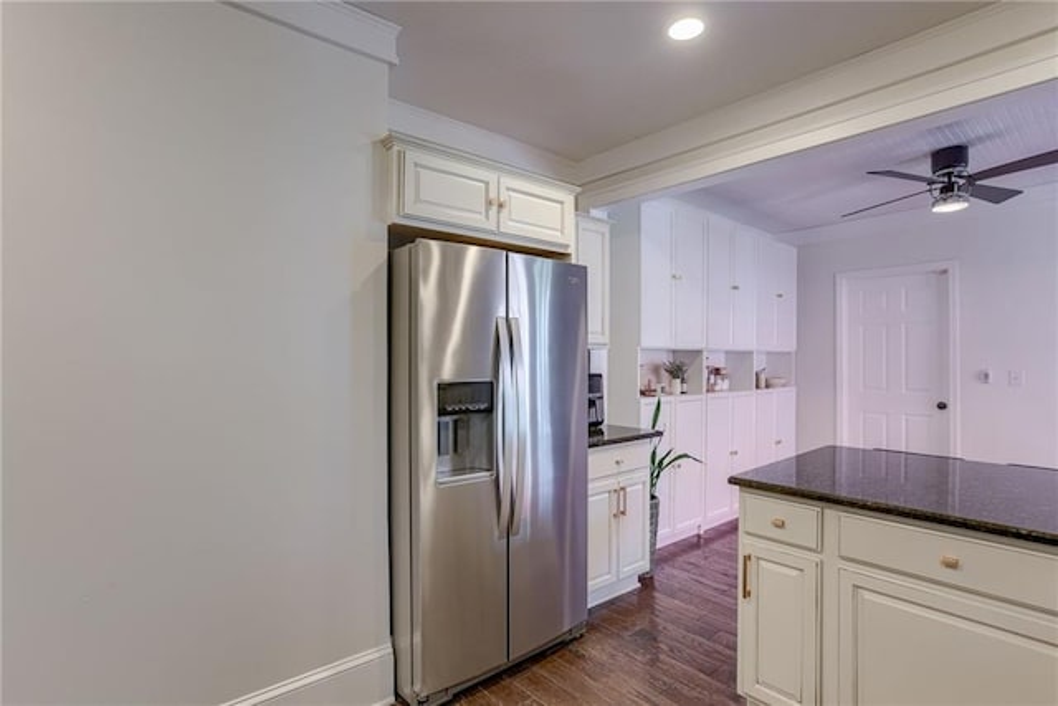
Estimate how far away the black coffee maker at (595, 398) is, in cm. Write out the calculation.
Edge pixels: (595, 373), (596, 428)
True size ≈ 35.9 cm
Size in pixels = √((596 - 595)² + (428 - 373)²) = 55 px
Focal length ≈ 500 px
Distance = focal length · true size / size in pixels = 500 · 35.9 / 55 = 326.4 cm
